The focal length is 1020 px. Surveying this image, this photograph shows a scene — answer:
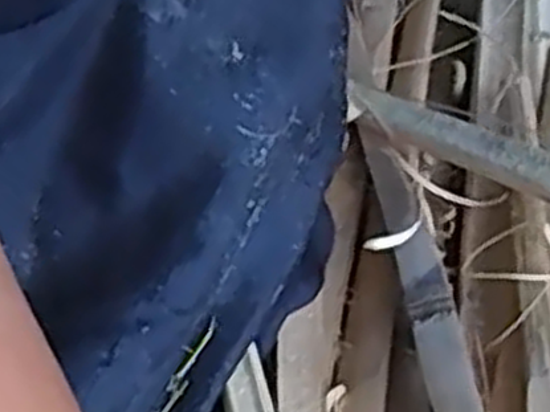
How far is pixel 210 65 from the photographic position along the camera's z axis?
0.38 meters

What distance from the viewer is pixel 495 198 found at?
484mm

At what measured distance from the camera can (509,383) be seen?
15.77 inches

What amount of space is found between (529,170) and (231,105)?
0.494ft

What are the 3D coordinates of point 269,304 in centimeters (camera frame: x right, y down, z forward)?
(-0.2, 3.9, 41.1)

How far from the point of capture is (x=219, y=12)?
0.38 m

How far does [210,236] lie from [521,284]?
5.68 inches

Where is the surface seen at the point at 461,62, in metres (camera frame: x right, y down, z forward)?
(0.103, -0.079, 0.576)

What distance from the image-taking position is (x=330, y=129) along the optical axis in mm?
421

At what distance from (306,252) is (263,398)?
65 millimetres

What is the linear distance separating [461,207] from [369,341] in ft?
0.28

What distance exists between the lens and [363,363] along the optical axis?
431 mm

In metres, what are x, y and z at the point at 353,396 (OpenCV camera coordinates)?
(0.031, 0.077, 0.414)

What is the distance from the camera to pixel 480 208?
1.584 feet

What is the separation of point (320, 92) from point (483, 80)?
0.18 m

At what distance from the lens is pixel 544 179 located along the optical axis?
444 mm

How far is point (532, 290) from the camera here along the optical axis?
0.42 metres
